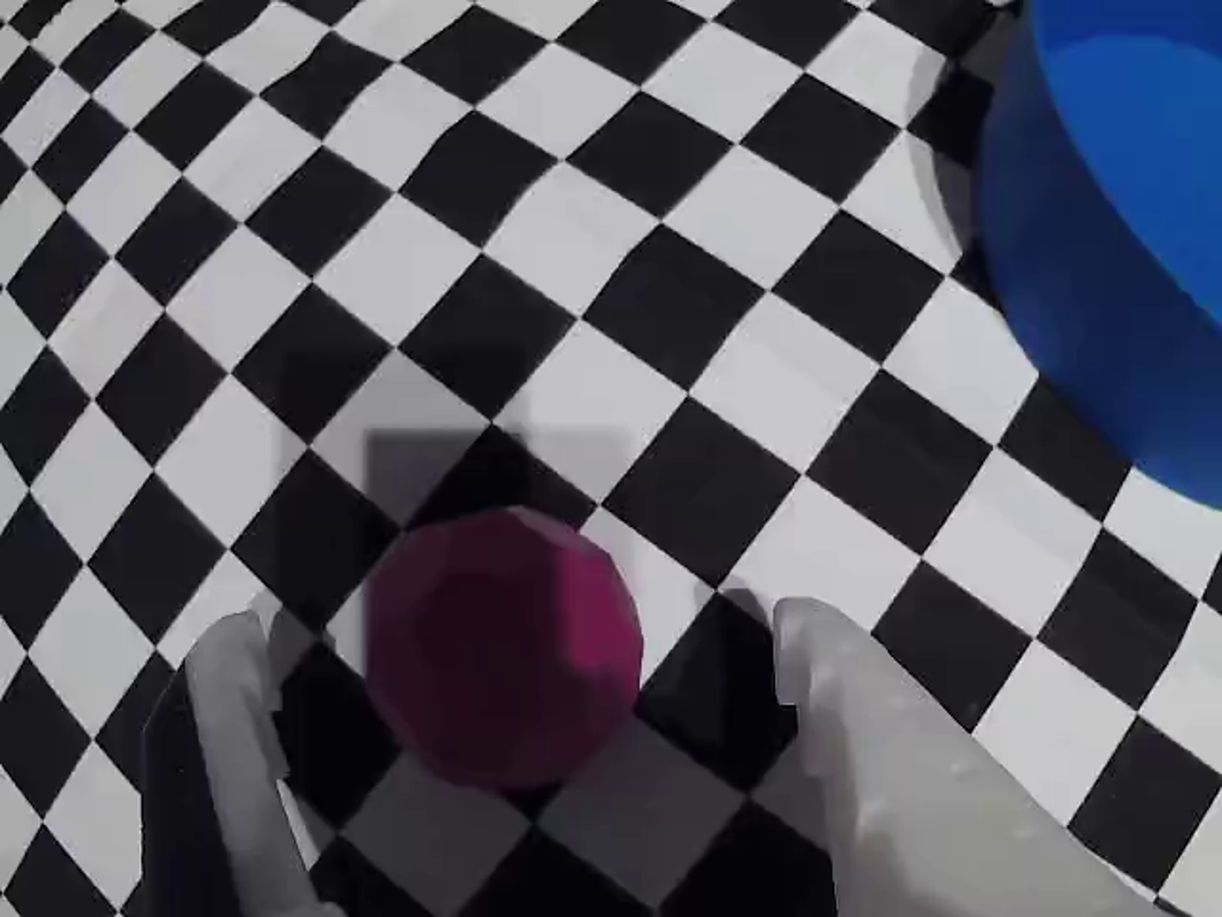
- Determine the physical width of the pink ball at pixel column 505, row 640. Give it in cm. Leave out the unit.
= 3.2
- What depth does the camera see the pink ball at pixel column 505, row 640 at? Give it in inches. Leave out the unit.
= 4.3
